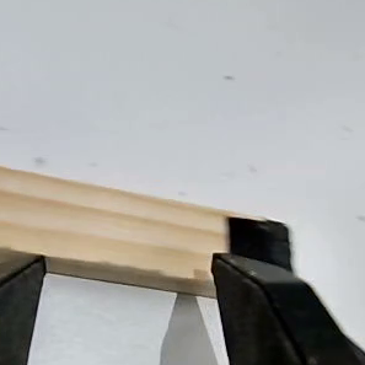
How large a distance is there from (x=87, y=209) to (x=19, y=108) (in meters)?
0.05

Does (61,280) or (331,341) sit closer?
(331,341)

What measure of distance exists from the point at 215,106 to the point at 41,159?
0.07 metres

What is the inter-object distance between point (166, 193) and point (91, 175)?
2.5 centimetres

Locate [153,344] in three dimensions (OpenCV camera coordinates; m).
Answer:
(-0.007, 0.043, 0.094)

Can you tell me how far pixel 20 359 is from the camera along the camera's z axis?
0.251 feet

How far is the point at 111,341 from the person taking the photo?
91 mm

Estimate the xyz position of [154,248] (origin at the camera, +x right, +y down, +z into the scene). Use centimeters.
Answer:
(-0.8, 1.8, 10.1)

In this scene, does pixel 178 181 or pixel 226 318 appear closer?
pixel 226 318

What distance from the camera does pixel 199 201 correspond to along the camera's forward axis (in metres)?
0.13

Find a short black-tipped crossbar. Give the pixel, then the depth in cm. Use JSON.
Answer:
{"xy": [19, 219], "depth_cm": 9.3}

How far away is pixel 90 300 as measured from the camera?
95 millimetres

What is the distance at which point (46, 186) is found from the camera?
10.1 centimetres

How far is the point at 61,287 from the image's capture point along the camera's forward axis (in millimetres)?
95

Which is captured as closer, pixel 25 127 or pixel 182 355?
pixel 182 355

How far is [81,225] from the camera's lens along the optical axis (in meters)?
0.10

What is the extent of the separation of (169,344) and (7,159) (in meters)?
0.07

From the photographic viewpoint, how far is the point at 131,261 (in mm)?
97
